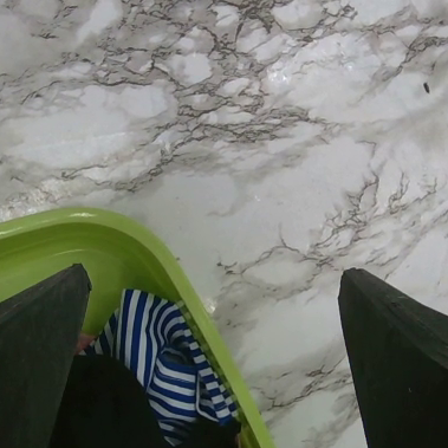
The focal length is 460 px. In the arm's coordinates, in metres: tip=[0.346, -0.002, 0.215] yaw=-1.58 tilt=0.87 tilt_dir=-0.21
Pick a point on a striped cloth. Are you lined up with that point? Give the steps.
Striped cloth: pixel (145, 335)
Spot straight below the gripper: (166, 243)
Error right in the image ≈ -0.016 m
Error up in the image ≈ -0.056 m
Image right, in the arm's axes = (cos(yaw), sin(yaw)) = (cos(-1.58), sin(-1.58)) = (-0.009, -1.000)
Image up, in the arm's axes = (-sin(yaw), cos(yaw)) = (1.000, -0.009)
Move = error right × image right + error up × image up = -0.016 × (-0.009, -1.000) + (-0.056) × (1.000, -0.009) = (-0.056, 0.017) m
Goal = tip + move = (0.346, -0.002) + (-0.056, 0.017) = (0.290, 0.015) m
Length of the move = √((-0.056)² + 0.017²) = 0.059 m
Lined up (within 0.02 m)? 0.059 ≥ 0.02, so no
